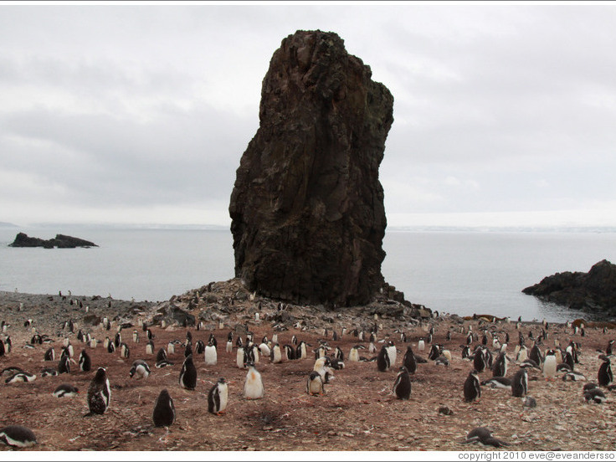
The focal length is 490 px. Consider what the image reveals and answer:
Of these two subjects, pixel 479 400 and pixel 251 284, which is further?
pixel 251 284

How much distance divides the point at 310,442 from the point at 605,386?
8.49 metres

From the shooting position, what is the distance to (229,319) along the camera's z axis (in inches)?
1028

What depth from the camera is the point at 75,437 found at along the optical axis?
27.4 ft

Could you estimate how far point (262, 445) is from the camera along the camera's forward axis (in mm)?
8102

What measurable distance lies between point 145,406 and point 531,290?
67.2 meters

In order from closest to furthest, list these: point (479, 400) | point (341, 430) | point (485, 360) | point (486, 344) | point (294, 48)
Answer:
point (341, 430) < point (479, 400) < point (485, 360) < point (486, 344) < point (294, 48)

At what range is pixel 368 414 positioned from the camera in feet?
32.2

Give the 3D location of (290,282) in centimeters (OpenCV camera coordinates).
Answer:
(-113, 321, 3031)

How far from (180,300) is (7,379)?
668 inches

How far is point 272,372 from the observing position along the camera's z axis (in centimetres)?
1406

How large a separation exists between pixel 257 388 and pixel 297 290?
19757 millimetres

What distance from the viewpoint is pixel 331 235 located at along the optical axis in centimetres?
3058

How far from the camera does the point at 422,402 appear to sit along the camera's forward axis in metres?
10.8

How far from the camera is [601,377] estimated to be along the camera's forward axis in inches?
484

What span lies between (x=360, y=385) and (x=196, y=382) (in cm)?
411

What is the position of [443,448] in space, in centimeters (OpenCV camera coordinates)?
(222, 357, 798)

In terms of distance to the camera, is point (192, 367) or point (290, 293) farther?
point (290, 293)

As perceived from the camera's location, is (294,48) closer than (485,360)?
No

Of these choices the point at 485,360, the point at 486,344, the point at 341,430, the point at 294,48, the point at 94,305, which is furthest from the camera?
the point at 94,305

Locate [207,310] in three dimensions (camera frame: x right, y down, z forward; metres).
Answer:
(-5.55, 4.38, 26.92)

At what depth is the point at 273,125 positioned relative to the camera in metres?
30.5

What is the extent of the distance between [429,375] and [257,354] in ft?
17.6
